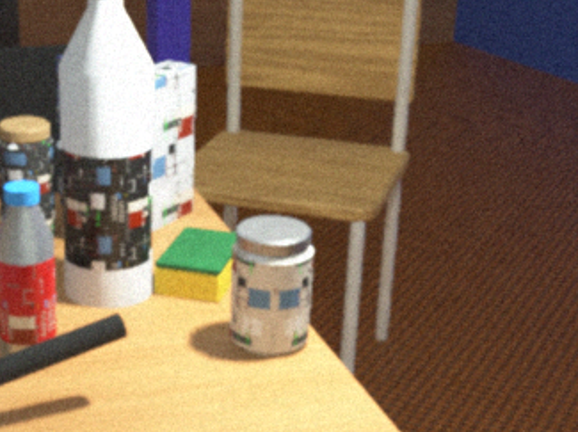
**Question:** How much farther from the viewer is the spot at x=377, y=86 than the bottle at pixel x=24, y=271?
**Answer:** Approximately 64.8 inches

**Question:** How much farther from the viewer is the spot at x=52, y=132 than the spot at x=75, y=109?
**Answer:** Approximately 25.6 inches

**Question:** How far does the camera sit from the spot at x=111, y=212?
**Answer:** Approximately 44.9 inches

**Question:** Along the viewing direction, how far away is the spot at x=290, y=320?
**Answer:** Approximately 42.8 inches

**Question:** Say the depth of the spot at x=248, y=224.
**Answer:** Approximately 43.0 inches

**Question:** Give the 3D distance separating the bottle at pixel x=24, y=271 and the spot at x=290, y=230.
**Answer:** Approximately 9.4 inches

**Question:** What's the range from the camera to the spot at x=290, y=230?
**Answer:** Approximately 42.7 inches

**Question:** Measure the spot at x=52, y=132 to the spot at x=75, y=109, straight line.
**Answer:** Approximately 26.3 inches

